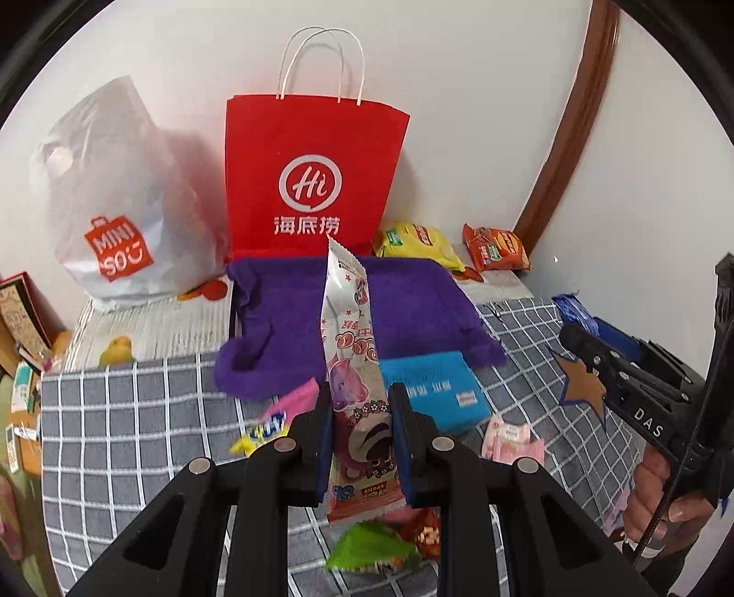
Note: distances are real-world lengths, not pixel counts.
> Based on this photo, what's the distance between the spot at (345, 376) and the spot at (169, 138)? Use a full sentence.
A straight line from the spot at (345, 376) to the spot at (169, 138) would be 0.444 metres long.
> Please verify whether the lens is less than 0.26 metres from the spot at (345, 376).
Yes
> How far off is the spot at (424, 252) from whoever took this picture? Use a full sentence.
In this image, the depth of the spot at (424, 252) is roughly 0.496 metres.
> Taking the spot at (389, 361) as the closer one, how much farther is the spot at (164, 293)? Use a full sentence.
Subtracting the depth of the spot at (389, 361) from that of the spot at (164, 293) gives 0.061 metres.
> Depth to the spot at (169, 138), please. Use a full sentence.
By my estimate, the spot at (169, 138) is 0.285 metres from the camera.
